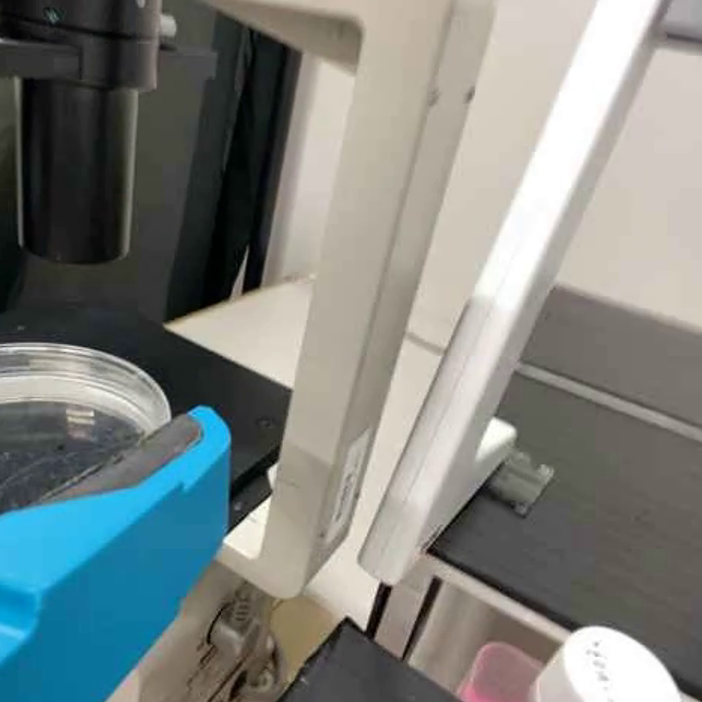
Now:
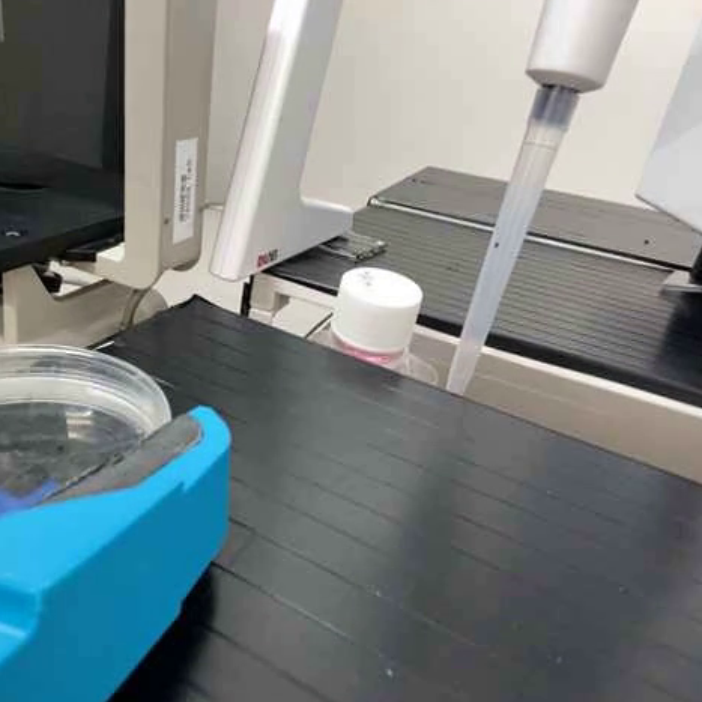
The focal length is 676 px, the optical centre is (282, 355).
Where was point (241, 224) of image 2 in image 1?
[412, 524]
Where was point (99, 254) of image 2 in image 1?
[231, 544]
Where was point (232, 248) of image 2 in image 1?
[395, 548]
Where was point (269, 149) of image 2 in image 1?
[461, 438]
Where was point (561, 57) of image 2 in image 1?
out of view
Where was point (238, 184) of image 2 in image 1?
[415, 476]
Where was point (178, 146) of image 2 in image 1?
[350, 442]
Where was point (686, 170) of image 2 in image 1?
out of view
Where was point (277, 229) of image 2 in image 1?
[446, 504]
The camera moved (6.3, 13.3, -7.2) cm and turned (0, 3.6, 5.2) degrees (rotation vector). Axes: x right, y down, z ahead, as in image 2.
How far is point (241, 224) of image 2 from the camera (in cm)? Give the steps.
In image 1: (412, 524)
Lens distortion: small
Corrected for the turn = (412, 524) rotated by (0, -3.6, -5.2) degrees = (383, 512)
Shift in y = 512 − 224 = 288 px
Pixels from centre = 512 − 355 = 157 px
Depth = (focal length × move down − pixels from centre × move ahead) / shift = (676 × 13.3 − 157 × (-7.2)) / 288 = (8990.8 − (-1130.4)) / 288 = 10121.2 / 288 = 35.1 cm
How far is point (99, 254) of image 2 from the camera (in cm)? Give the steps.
In image 1: (231, 544)
Lens distortion: small
Corrected for the turn = (231, 544) rotated by (0, -3.6, -5.2) degrees = (206, 551)
Shift in y = 551 − 254 = 297 px
Pixels from centre = 551 − 355 = 196 px
Depth = (focal length × move down − pixels from centre × move ahead) / shift = (676 × 13.3 − 196 × (-7.2)) / 297 = (8990.8 − (-1411.2)) / 297 = 10402 / 297 = 35.0 cm
